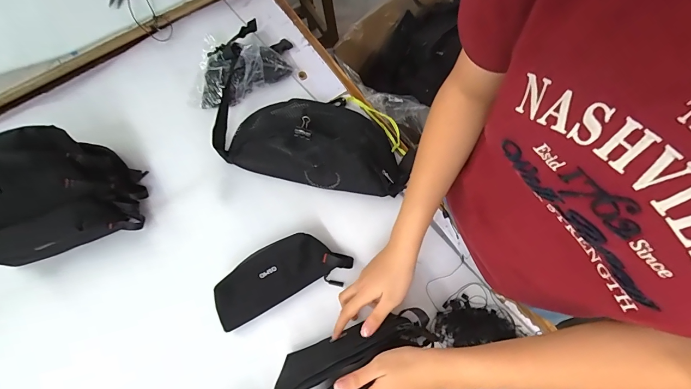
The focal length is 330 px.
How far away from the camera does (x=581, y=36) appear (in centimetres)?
20.2

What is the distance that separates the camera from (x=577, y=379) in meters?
0.31

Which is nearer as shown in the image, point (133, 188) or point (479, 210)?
point (479, 210)

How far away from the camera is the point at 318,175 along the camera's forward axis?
0.55 metres

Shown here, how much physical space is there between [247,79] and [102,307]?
0.44 meters

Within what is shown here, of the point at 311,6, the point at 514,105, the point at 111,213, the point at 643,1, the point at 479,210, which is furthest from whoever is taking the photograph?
the point at 311,6

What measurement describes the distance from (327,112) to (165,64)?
1.175ft

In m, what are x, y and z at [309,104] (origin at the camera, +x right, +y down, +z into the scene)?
(-0.064, -0.157, 0.582)

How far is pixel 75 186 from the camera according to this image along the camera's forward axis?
0.48 m

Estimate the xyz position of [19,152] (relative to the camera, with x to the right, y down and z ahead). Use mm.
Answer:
(-434, -56, 442)

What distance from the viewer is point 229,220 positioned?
1.816ft

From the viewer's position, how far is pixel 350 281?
52.7cm

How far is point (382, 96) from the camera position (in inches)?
32.00

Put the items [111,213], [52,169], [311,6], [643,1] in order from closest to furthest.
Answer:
1. [643,1]
2. [52,169]
3. [111,213]
4. [311,6]

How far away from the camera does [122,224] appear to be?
20.91 inches

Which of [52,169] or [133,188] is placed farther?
[133,188]

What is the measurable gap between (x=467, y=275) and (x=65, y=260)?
649 mm

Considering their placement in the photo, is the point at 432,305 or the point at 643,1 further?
the point at 432,305

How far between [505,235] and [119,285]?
0.57 meters

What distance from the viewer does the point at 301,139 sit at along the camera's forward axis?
52.4 cm

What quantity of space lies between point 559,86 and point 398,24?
34.72 inches

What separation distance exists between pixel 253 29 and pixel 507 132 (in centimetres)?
56.6

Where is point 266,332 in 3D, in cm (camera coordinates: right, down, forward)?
(-12.2, 21.3, 50.8)
